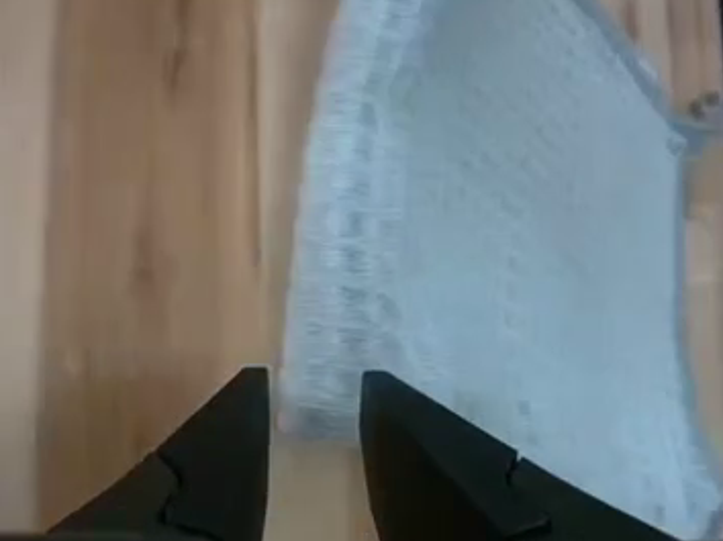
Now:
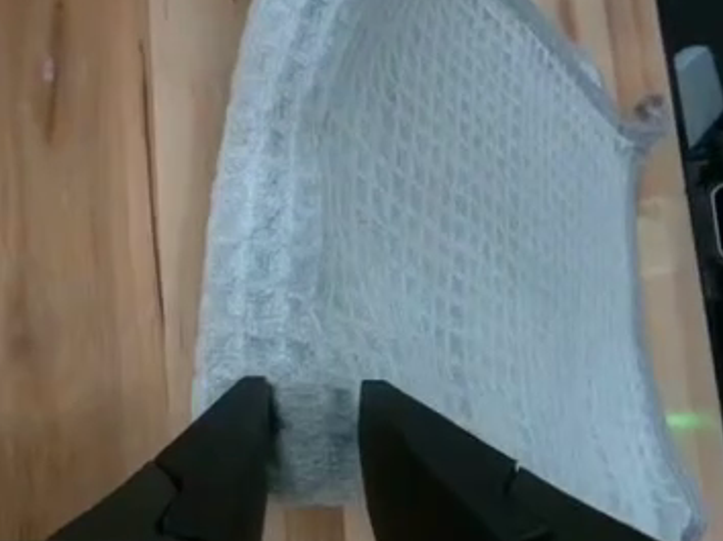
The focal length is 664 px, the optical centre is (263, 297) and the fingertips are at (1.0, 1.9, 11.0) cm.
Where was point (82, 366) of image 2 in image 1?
[191, 301]
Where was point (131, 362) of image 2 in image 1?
[232, 298]
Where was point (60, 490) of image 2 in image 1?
[169, 407]
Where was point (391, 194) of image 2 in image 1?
[459, 174]
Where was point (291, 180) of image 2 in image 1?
[379, 149]
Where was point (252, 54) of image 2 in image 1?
[343, 32]
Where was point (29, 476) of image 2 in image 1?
[145, 392]
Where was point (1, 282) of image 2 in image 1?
[129, 220]
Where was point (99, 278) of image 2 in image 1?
[208, 222]
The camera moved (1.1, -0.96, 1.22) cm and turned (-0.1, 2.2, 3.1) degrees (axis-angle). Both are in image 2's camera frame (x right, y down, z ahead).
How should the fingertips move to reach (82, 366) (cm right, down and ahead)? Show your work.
Match in image 1: (191, 301)
Lens distortion: small
Without the rotation = (191, 301) rotated by (0.1, -2.2, -3.1) degrees = (165, 304)
Disparity in x = 165 - 82 = 83 px
Pixels from centre = 165 - 263 = -98 px
Depth = (focal length * move right - pixels from centre * move ahead) / disparity = (664 * 1.1 - (-98) * 1.22) / 83 = (730.4 - (-119.56)) / 83 = 849.96 / 83 = 10.2 cm
Right of the camera = (x - centre x) * depth / focal length = (82 - 263) * 10.2 / 664 = -2.8 cm
Down from the camera = (y - centre y) * depth / focal length = (366 - 297) * 10.2 / 664 = 1.1 cm
Offset = (right, down, depth) - fingertips = (-2.8, 1.1, 10.2) - (1.0, 1.9, 11.0) = (-3.8, -0.8, -0.8) cm
If I closed now, would that point be between the fingertips? maybe
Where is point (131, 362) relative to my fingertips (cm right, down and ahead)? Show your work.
Match in image 1: (232, 298)
Lens distortion: small
Without the rotation = (232, 298) rotated by (0.1, -2.2, -3.1) degrees = (206, 299)
Disparity in x = 206 - 131 = 75 px
Pixels from centre = 206 - 263 = -57 px
Depth = (focal length * move right - pixels from centre * move ahead) / disparity = (664 * 1.1 - (-57) * 1.22) / 75 = (730.4 - (-69.54)) / 75 = 799.94 / 75 = 10.7 cm
Right of the camera = (x - centre x) * depth / focal length = (131 - 263) * 10.7 / 664 = -2.1 cm
Down from the camera = (y - centre y) * depth / focal length = (362 - 297) * 10.7 / 664 = 1.0 cm
Offset = (right, down, depth) - fingertips = (-2.1, 1.0, 10.7) - (1.0, 1.9, 11.0) = (-3.1, -0.9, -0.3) cm
If I closed now, would that point be between the fingertips? maybe
